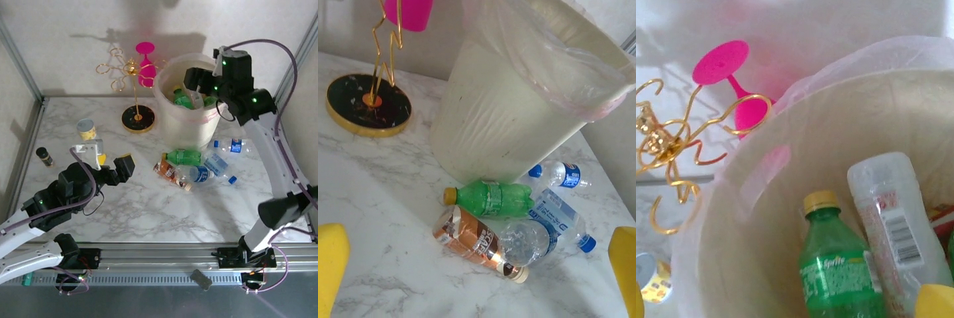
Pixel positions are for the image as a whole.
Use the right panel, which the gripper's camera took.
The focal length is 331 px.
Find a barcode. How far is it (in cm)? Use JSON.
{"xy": [894, 221], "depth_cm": 25.7}
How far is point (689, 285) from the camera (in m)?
0.224
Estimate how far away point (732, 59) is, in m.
0.375
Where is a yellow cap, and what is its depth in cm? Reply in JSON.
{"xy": [821, 201], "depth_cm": 28.9}
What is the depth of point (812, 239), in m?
0.277
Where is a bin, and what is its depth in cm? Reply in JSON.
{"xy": [752, 287], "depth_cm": 29.1}
